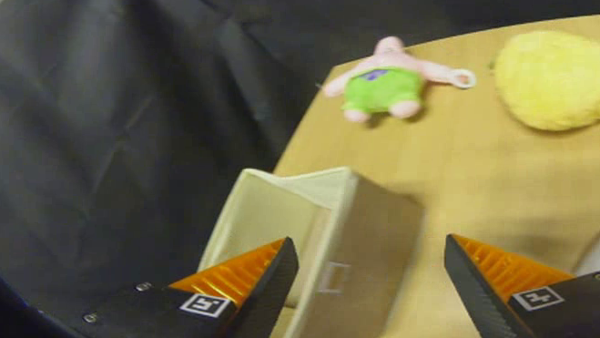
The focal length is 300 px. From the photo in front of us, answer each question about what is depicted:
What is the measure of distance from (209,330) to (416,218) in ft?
0.982

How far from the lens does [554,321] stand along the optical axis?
0.164 feet

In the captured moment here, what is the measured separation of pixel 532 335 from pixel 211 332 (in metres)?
0.087

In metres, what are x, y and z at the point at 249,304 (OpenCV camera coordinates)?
(-0.020, 0.055, 0.095)

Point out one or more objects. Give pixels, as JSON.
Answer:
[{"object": "storage box", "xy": [331, 257]}, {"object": "wooden table", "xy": [503, 183]}]

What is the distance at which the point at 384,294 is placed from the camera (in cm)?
29.3

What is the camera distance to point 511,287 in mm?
78

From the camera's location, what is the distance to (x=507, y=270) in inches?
3.53

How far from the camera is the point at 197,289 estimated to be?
0.102 m

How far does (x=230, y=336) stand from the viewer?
7.7 centimetres

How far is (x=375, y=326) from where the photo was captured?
29.0 cm

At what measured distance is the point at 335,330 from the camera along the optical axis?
246 millimetres

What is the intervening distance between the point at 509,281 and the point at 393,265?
23.0cm

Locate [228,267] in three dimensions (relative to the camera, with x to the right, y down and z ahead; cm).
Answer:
(-3.2, 4.8, 12.0)

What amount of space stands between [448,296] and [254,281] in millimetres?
253
